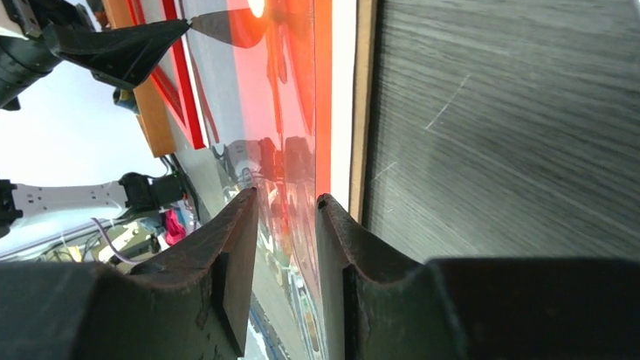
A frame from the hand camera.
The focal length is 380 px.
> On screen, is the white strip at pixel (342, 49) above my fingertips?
yes
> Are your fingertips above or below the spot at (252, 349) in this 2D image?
above
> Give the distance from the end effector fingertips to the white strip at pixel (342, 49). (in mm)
roughly 66 mm
